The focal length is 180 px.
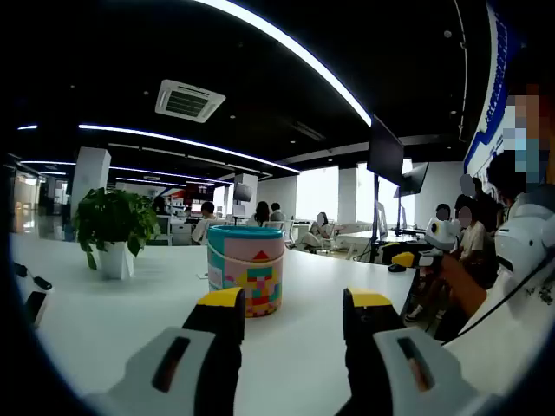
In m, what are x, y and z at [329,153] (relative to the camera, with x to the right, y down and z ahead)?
(1.078, -1.580, 4.830)

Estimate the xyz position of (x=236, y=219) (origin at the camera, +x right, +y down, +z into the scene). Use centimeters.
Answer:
(-114.1, 19.2, 373.9)

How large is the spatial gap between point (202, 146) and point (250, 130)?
1.23 m

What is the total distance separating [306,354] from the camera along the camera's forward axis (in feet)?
0.80

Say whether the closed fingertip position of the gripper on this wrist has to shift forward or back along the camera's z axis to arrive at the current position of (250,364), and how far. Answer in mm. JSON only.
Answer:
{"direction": "forward", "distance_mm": 85}

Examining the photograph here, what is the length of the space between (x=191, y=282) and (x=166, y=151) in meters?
5.30

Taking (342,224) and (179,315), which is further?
(342,224)

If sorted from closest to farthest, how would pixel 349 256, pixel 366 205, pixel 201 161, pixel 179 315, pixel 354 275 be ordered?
pixel 179 315 < pixel 354 275 < pixel 349 256 < pixel 366 205 < pixel 201 161

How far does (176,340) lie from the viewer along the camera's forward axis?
0.154ft

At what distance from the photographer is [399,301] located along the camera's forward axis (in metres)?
0.42

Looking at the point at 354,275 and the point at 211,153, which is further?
the point at 211,153

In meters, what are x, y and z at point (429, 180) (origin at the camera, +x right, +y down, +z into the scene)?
(3.497, -0.751, 3.554)

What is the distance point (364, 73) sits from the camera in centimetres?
173.8

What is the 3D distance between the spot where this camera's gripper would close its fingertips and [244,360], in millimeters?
228

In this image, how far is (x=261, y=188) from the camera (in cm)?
652.2

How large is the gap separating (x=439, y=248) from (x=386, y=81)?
2.61 metres

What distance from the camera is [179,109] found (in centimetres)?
207.6

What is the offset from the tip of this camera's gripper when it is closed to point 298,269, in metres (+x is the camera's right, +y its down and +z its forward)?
(0.040, 0.211, 0.651)

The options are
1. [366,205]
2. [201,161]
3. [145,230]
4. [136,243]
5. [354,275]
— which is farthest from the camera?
[201,161]

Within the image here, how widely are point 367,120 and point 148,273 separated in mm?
3157

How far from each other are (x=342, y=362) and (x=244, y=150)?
517.0cm

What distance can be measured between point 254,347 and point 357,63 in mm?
2603

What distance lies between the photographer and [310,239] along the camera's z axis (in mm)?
3376

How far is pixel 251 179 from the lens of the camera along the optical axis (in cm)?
604.9

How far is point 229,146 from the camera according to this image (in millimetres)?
4458

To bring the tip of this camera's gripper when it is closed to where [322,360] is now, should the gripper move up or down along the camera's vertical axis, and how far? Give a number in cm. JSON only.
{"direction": "down", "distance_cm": 20.1}

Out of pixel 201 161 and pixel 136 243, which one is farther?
pixel 201 161
